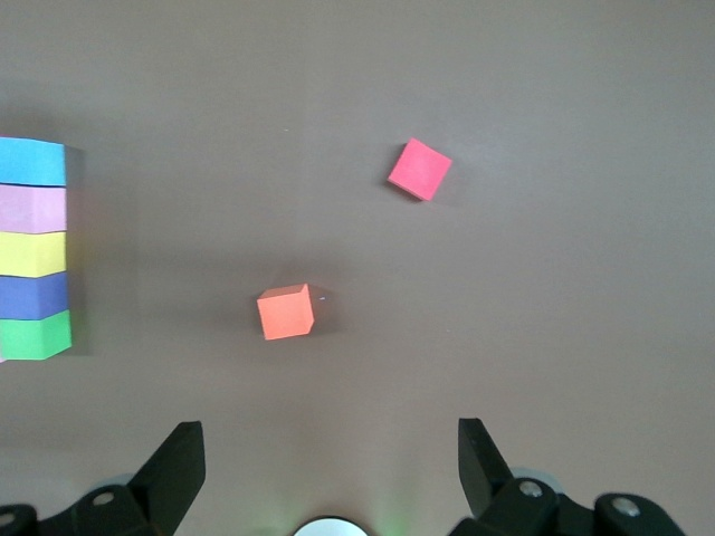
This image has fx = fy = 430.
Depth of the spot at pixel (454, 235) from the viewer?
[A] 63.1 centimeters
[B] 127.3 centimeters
A

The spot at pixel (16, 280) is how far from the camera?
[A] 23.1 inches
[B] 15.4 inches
A

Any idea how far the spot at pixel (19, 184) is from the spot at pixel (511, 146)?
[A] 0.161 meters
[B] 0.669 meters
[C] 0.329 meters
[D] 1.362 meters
B

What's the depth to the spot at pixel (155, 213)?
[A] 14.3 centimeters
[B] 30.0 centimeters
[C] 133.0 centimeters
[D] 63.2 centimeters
D

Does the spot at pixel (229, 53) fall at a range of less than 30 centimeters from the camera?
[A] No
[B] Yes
A

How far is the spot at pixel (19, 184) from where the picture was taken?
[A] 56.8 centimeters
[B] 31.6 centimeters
A

